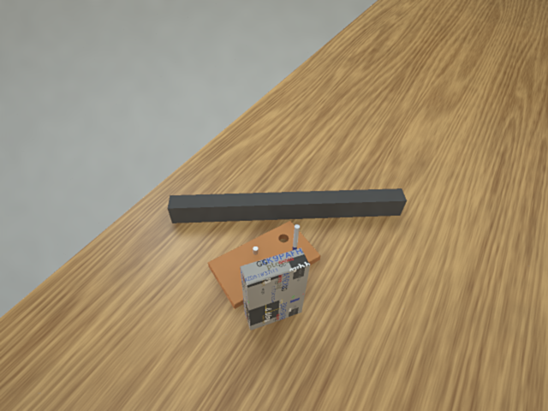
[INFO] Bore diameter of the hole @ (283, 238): 0.4in
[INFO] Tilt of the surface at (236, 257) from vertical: 90 deg
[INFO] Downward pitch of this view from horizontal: 48 deg
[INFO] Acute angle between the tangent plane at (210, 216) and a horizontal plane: 90 deg
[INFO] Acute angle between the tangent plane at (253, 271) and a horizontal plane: 0 deg
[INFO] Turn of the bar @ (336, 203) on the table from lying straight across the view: 3 deg
